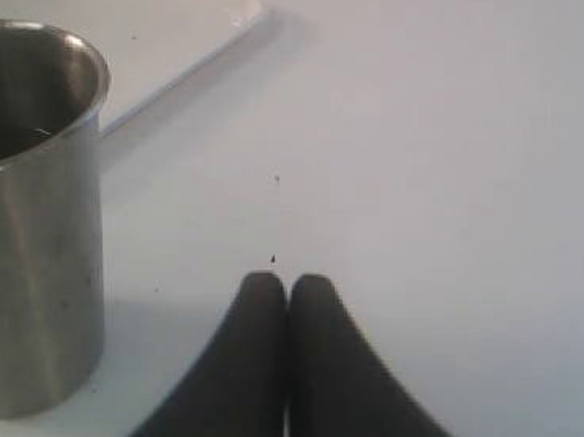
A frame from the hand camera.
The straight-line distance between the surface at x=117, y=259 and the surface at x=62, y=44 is 125 millimetres.
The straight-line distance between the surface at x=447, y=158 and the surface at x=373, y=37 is 144 millimetres.
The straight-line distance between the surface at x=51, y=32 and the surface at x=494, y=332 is 211 millimetres.
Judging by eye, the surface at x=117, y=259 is 359 millimetres from the camera.
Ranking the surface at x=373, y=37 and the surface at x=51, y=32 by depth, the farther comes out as the surface at x=373, y=37.
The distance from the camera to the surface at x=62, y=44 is 261 millimetres.
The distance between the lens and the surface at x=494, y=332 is 330 millimetres.
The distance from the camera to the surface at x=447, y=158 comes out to 422 millimetres.
